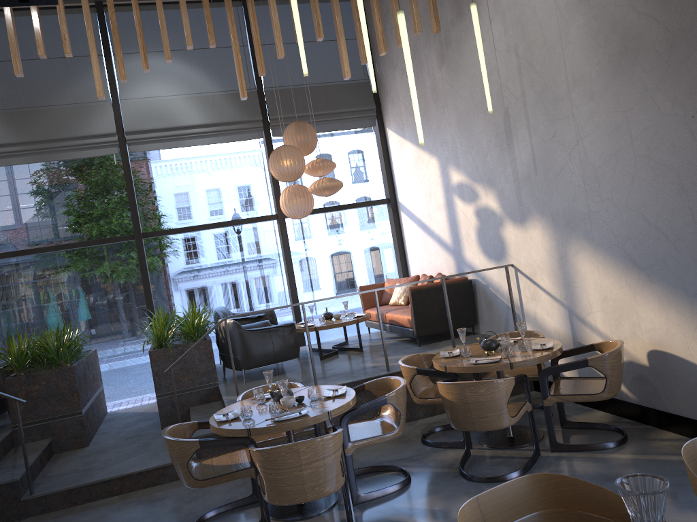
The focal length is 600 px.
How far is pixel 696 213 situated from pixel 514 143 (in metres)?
2.29

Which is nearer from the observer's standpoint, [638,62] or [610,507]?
[610,507]

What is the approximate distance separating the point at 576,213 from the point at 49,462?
5.75 m

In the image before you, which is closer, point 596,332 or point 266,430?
point 266,430

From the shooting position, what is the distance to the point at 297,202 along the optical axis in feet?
26.4

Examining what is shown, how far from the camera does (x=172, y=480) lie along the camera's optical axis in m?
5.51

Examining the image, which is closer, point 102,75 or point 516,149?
point 516,149

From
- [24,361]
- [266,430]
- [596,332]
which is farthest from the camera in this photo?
[24,361]

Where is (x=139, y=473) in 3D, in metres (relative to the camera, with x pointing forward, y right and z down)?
(5.43, -1.88, 1.91)

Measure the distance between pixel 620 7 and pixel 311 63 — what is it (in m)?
5.57

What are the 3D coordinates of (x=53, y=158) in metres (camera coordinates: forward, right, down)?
(8.31, -4.06, -1.41)

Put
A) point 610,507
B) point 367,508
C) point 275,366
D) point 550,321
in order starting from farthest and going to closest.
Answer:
point 275,366
point 550,321
point 367,508
point 610,507

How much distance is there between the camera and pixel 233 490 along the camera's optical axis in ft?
16.5

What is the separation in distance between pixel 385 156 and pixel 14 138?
5281mm

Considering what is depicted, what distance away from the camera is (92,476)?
5457 millimetres

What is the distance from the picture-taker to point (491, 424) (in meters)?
4.28

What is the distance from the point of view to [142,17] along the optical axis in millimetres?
8688

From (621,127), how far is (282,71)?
5.77 meters

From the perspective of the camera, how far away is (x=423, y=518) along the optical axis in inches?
155

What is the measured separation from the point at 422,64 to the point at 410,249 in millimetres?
2796

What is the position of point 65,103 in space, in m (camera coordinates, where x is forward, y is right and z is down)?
(8.35, -3.92, -2.18)

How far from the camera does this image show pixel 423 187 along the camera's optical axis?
8.51m

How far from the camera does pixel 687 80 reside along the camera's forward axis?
4084 millimetres
